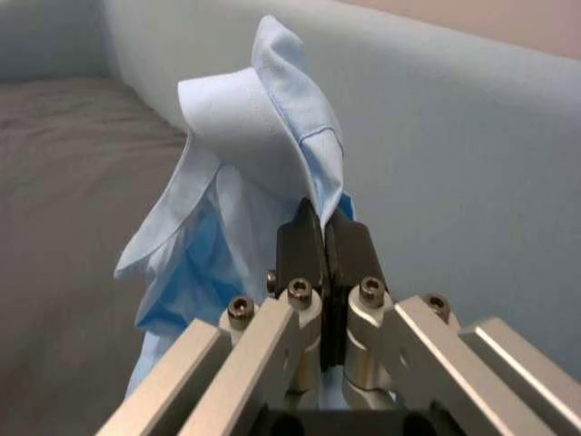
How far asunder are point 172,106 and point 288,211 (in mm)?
973

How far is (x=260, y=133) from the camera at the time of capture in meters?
0.13

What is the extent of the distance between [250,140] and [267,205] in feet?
0.09

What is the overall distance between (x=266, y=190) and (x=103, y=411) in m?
0.37

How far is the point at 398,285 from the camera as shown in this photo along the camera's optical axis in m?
0.60

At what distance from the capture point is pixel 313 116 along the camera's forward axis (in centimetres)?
14.2

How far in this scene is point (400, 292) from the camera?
59.8 centimetres

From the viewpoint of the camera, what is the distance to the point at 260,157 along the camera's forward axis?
0.448 feet

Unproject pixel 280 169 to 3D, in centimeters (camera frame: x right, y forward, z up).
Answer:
(-0.4, 13.8, 1.8)

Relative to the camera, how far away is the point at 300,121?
14.0 centimetres

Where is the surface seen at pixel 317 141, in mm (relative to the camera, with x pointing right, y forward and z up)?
(14, 138, 28)

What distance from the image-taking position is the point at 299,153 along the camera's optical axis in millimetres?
133

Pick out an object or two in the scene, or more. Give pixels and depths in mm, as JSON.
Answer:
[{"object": "shirt", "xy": [263, 145], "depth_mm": 134}]

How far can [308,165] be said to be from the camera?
0.14 metres

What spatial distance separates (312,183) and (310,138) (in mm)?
16
